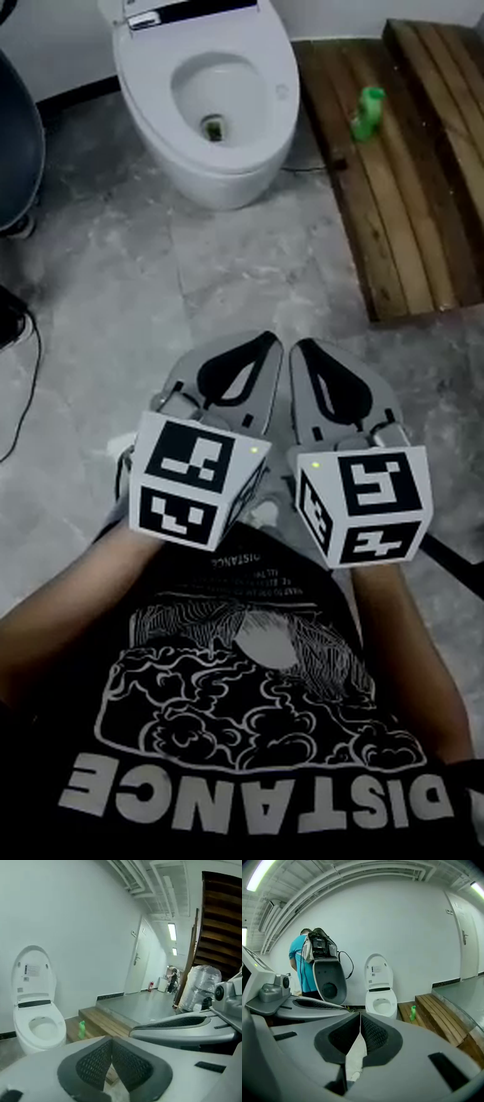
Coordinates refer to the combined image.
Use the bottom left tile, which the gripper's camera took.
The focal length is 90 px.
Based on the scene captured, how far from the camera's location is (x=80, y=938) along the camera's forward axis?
1.050 metres

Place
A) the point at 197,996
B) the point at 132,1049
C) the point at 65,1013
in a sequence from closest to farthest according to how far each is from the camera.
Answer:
the point at 132,1049, the point at 65,1013, the point at 197,996

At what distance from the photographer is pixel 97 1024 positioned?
3.543 feet

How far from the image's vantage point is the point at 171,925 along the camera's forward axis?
2.411 meters

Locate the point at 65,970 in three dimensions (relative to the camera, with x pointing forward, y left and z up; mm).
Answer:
(989, 642, 131)

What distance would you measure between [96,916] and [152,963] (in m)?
2.717

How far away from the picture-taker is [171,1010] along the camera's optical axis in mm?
2097

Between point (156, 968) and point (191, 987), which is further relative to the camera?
point (156, 968)

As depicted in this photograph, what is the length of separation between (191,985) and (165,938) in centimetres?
342.3

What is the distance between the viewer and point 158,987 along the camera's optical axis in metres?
4.492

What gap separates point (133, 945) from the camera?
2.077 metres

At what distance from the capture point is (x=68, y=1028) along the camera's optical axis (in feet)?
3.117

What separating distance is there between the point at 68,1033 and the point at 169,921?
11.079 feet

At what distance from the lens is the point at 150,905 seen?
2035mm

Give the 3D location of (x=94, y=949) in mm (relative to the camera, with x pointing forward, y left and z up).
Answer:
(1266, 366, 451)

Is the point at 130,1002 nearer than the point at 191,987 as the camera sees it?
No

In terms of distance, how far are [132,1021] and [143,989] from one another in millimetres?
2155
